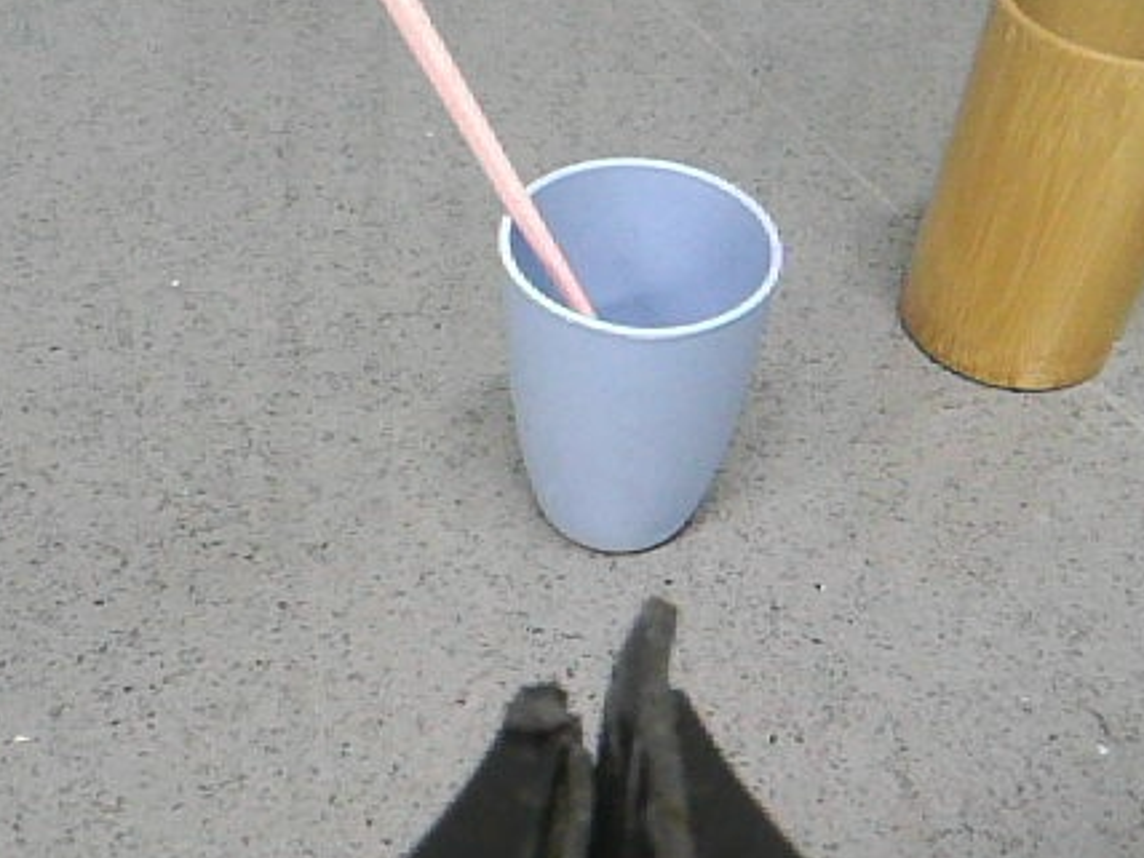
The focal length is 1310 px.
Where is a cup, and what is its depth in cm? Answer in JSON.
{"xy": [626, 394], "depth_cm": 35.3}
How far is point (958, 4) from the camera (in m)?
0.696
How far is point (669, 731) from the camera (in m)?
0.107
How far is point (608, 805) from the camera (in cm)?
11.2
